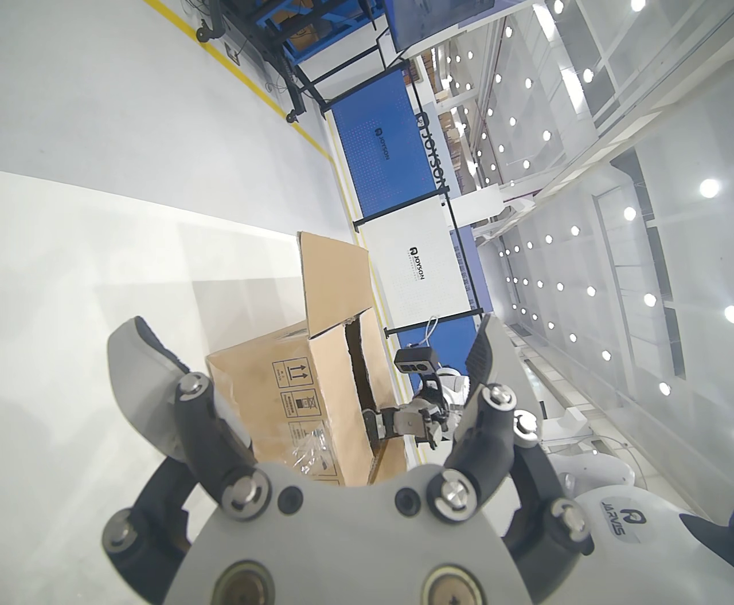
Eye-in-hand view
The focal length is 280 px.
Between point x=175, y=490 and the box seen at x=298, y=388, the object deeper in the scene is the box seen at x=298, y=388.
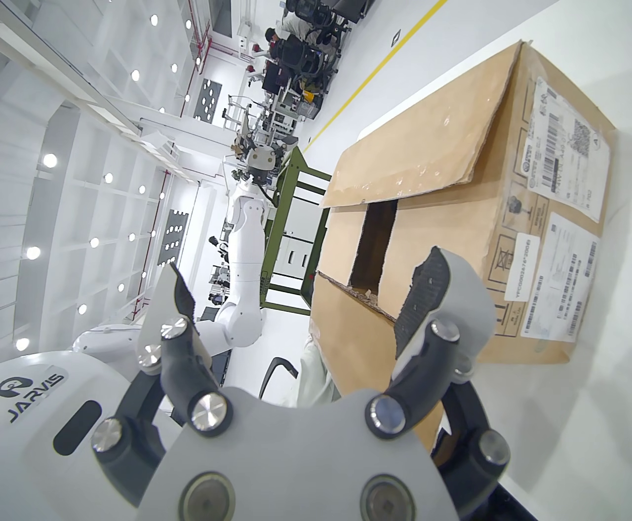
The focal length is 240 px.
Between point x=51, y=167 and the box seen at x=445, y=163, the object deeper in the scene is point x=51, y=167.
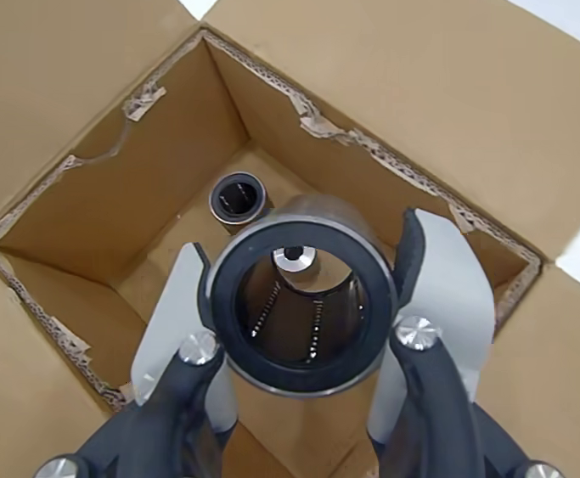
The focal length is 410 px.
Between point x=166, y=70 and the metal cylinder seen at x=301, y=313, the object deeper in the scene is point x=166, y=70.
